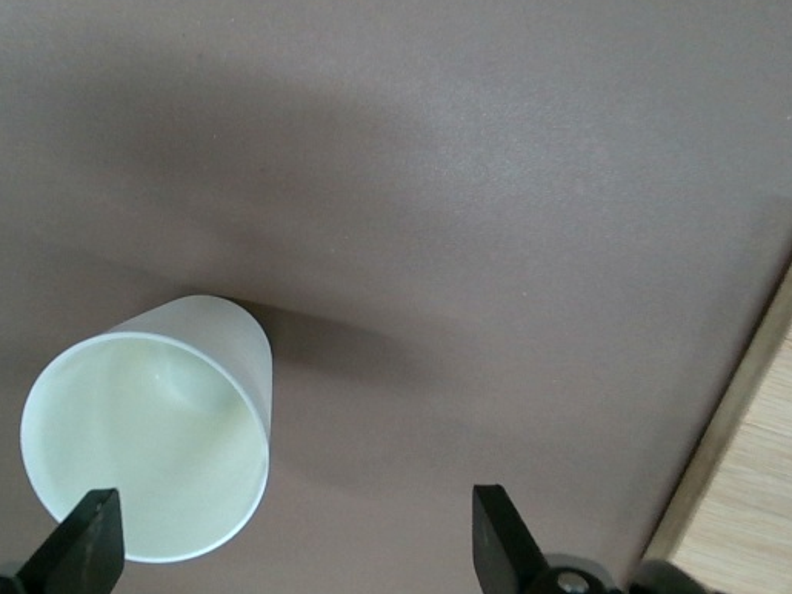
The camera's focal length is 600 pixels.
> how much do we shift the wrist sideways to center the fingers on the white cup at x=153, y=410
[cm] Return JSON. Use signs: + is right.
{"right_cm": -6.3}
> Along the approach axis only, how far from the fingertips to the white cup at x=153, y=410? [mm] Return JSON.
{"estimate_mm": 80}
